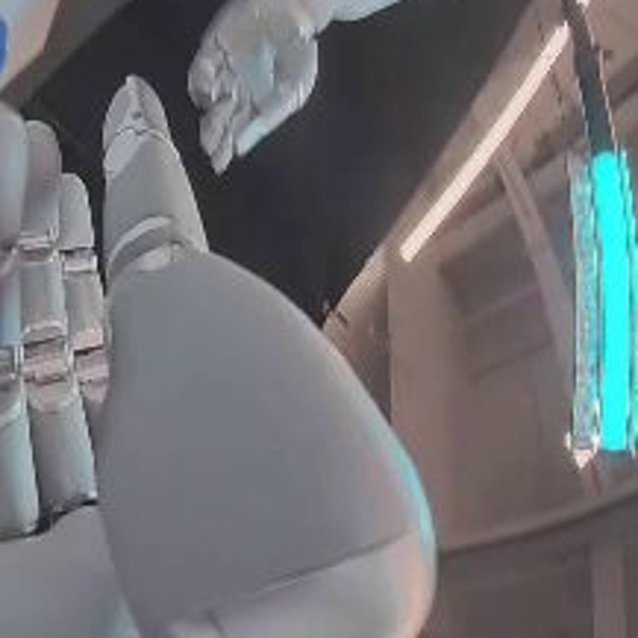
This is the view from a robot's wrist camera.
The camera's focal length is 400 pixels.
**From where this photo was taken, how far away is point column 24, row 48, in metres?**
0.273 m.

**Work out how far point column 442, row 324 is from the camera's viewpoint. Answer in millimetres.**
2818 mm.

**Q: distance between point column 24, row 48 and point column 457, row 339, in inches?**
113.7 in.

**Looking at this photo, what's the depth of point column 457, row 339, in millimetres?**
2846 mm.

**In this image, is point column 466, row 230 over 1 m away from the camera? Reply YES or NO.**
YES.

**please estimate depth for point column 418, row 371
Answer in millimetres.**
2401 mm.

